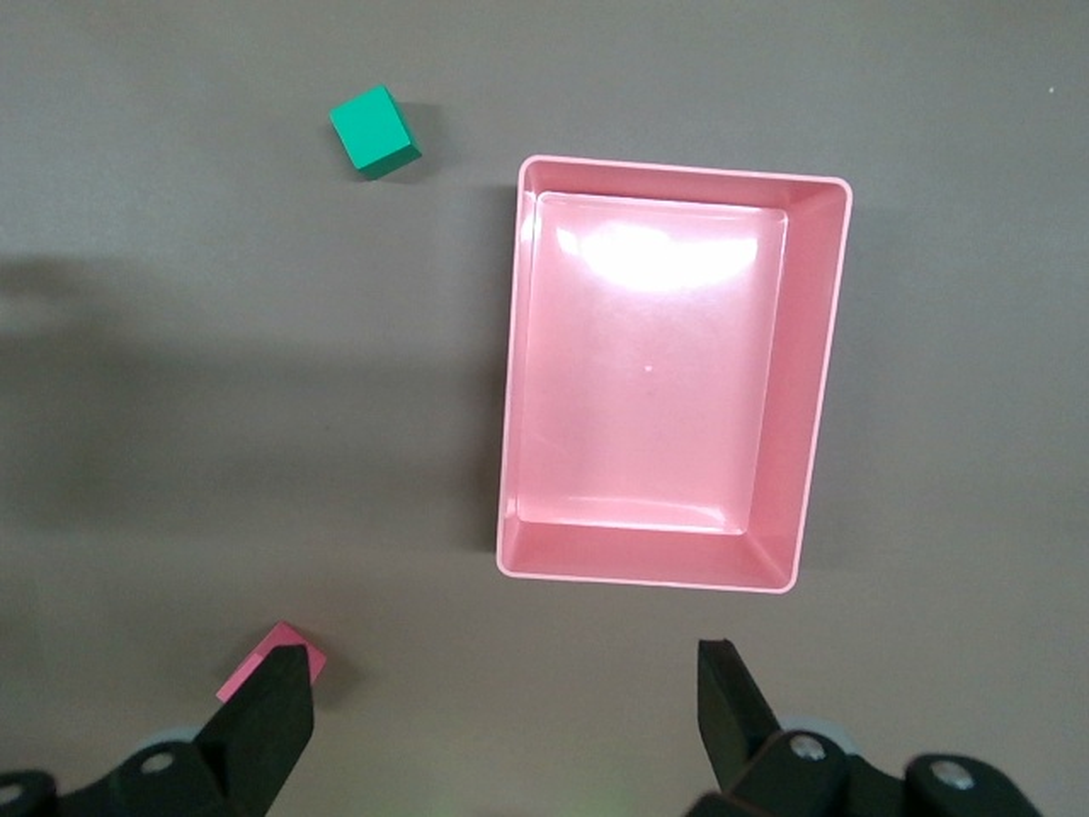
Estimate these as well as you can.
I'm curious how wide the green cube is.
=> Approx. 5.0 cm
At what distance from the camera does the pink tray @ (674, 302) appear?
=> Approx. 58.0 cm
Checking: how far is the pink tray @ (674, 302) from the green cube @ (371, 128)?
=> Approx. 28.7 cm
